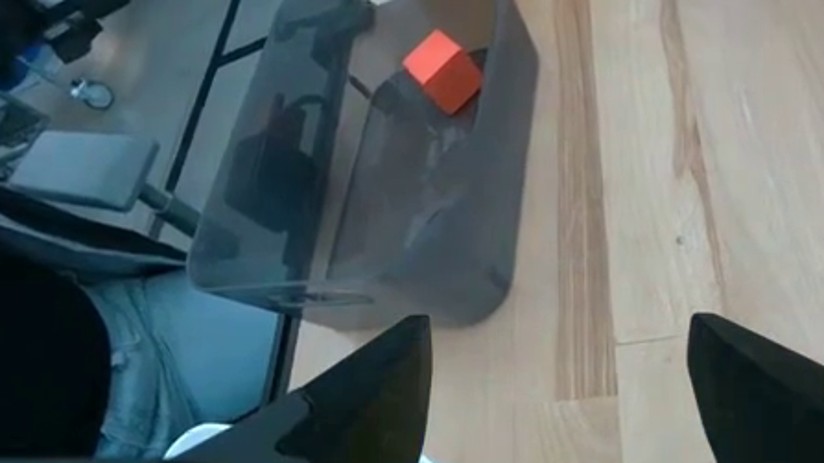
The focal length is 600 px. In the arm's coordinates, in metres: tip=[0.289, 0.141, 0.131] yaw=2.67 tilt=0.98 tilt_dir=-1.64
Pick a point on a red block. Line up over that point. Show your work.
Red block: pixel (445, 71)
Going straight down, the gripper lands at: (723, 453)
Error right in the picture ≈ -0.104 m
Error up in the picture ≈ 0.204 m
Picture right, in the arm's axes = (cos(yaw), sin(yaw)) = (cos(2.67), sin(2.67)) = (-0.891, 0.454)
Picture up, in the arm's axes = (-sin(yaw), cos(yaw)) = (-0.454, -0.891)
Move = error right × picture right + error up × picture up = -0.104 × (-0.891, 0.454) + 0.204 × (-0.454, -0.891) = (0.000, -0.229) m
Target = tip + move = (0.289, 0.141) + (0.000, -0.229) = (0.289, -0.088) m
Distance to move = √(0.000² + (-0.229)²) = 0.229 m
Lined up before moving (within 0.02 m)? 0.229 ≥ 0.02, so no
